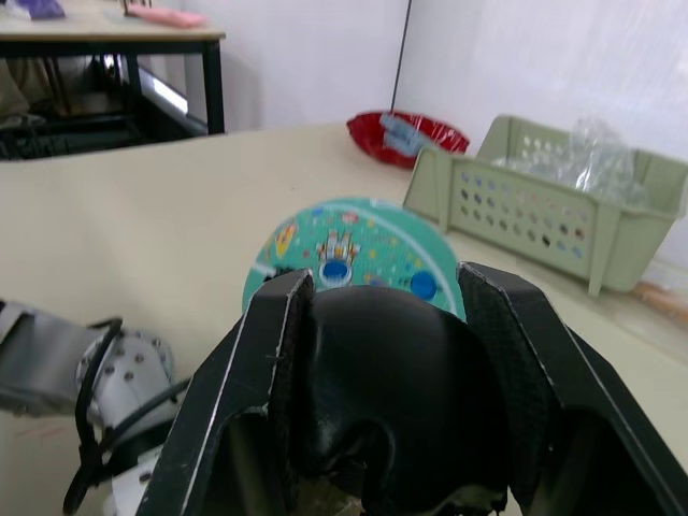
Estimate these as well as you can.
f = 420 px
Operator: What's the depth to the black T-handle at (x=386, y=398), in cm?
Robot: Approx. 6.5 cm.
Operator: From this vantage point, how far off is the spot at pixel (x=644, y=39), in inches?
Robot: Approx. 25.2 in.
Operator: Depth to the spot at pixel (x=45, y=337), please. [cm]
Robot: Approx. 26.2 cm.
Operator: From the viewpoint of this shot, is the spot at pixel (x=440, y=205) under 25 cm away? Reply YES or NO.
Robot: NO.
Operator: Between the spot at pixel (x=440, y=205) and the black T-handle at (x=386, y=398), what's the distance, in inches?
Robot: Approx. 20.4 in.
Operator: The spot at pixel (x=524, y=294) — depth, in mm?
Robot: Approx. 70 mm.
